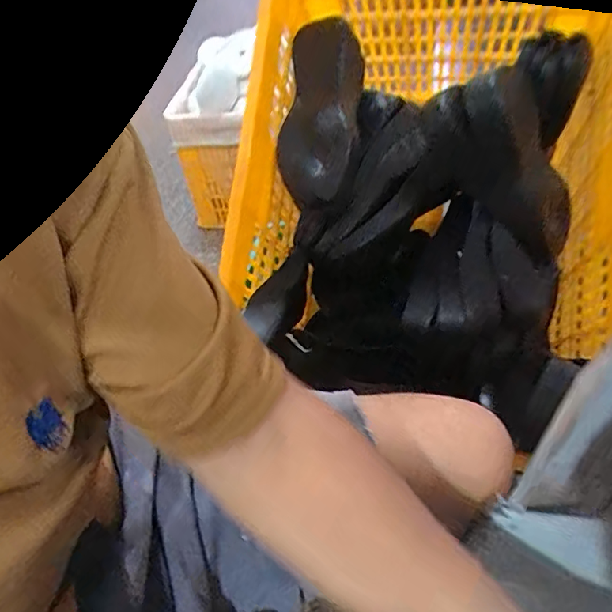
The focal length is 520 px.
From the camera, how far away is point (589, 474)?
0.353 metres

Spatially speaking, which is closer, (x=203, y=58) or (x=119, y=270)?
(x=119, y=270)

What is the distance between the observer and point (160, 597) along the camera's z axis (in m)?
0.383

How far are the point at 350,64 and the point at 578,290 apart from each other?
0.447m

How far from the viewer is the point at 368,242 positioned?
844mm

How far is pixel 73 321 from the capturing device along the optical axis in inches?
9.42

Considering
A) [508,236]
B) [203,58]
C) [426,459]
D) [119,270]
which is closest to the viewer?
[119,270]

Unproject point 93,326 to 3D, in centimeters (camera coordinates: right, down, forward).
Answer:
(-9.9, 1.0, 24.1)

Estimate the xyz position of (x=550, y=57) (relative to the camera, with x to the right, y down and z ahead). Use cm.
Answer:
(29.9, -30.4, 62.9)

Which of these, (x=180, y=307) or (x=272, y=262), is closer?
(x=180, y=307)

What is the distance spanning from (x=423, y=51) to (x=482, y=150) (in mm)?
257

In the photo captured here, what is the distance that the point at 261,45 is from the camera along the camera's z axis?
0.676 meters

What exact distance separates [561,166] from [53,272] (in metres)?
0.818

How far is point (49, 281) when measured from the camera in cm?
22.1

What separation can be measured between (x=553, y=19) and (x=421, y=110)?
0.190 m

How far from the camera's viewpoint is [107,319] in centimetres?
24.2

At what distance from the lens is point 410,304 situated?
828 millimetres

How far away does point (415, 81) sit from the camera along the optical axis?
91.9cm

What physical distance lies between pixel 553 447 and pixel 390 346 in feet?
1.748

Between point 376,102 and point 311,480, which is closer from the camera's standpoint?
point 311,480

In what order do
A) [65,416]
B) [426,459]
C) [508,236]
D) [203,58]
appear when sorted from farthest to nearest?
[203,58]
[508,236]
[426,459]
[65,416]

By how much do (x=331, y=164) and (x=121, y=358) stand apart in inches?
20.29

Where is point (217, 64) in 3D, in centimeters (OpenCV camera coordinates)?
(-25.2, -68.9, 147.0)
